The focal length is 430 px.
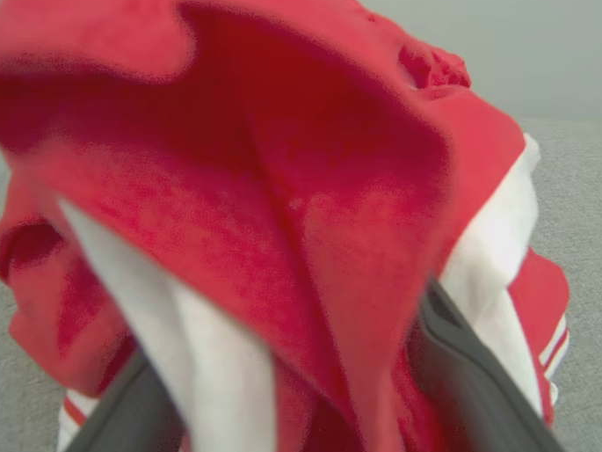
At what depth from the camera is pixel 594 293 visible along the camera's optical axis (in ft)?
0.70

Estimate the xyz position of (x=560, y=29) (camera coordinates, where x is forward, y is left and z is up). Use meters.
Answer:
(0.632, -0.381, 0.289)

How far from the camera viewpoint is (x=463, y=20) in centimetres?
57.7

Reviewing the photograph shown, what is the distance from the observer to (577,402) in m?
0.17

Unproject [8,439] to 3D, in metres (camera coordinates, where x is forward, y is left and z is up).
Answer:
(0.142, 0.100, -0.073)

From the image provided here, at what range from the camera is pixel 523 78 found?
68.4 cm

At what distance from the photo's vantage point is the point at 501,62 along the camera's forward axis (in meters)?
0.65

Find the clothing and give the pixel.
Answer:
(281, 179)

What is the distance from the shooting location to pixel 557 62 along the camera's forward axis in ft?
2.23

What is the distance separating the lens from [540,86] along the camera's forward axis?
706 mm

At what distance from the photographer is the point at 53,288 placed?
0.317 ft
